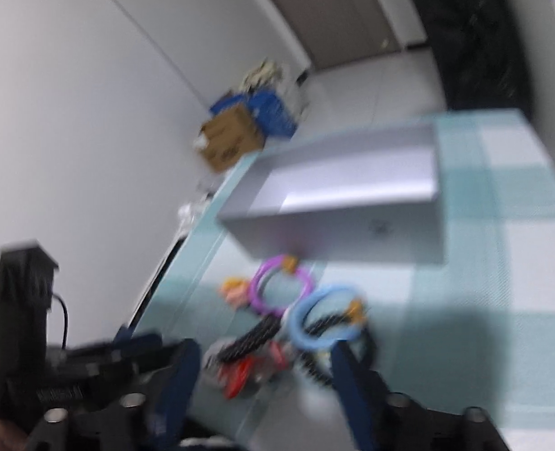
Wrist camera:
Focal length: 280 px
[request] what's the real distance the surface at (265, 204) to the surface at (217, 127)
(in inches) Tell me briefly.
[reply] Approximately 38.2 inches.
[request] distance between the surface at (129, 298) and the surface at (293, 443)? (in inches) Answer in a sentence.
[reply] That's roughly 41.4 inches.
[request] Could you estimate how far the surface at (293, 443) is from the camera? (in inches) Answer in a sentence.
[reply] The surface at (293, 443) sits about 5.0 inches away.
[request] How far from the camera would you say the surface at (320, 98) is? (in inches) Answer in a sentence.
[reply] I'd estimate 68.9 inches.
[request] From the camera, how far is the surface at (62, 204)? (in inches) Tell me briefly.
[reply] Estimated at 30.7 inches.
[request] Which of the surface at (129, 298) and the surface at (174, 174) is at the greater distance from the camera? Answer in a sentence.
[reply] The surface at (174, 174) lies farther out.
